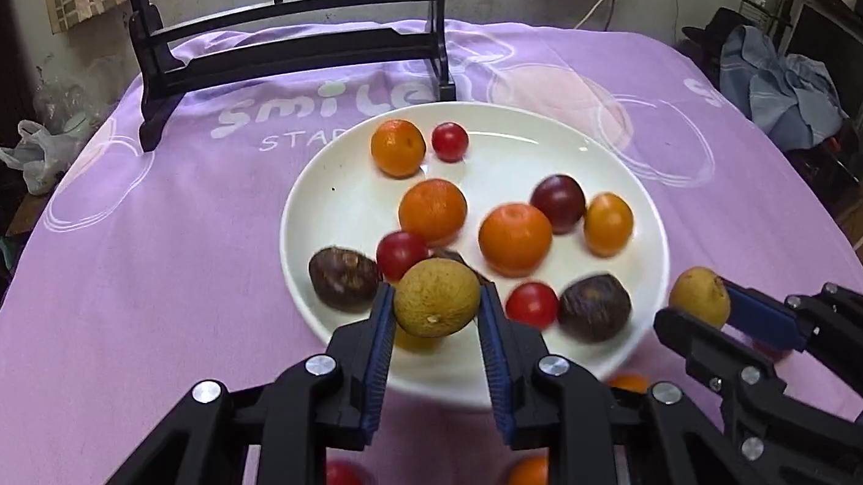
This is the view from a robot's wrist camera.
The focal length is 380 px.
the on-screen vertical direction for getting the yellow-brown longan to the white plate at (331,198) is up
Along the image's vertical axis, the yellow-brown longan is displaced from the dark plum in this direction: down.
If the dark plum were picked up and set down at the white plate at (331,198), it would have traveled across the image to the left.
toward the white plate at (331,198), the camera-relative depth direction for the yellow-brown longan: farther
the depth move for the dark plum to reach the yellow-brown longan, relative to the camera, is closer
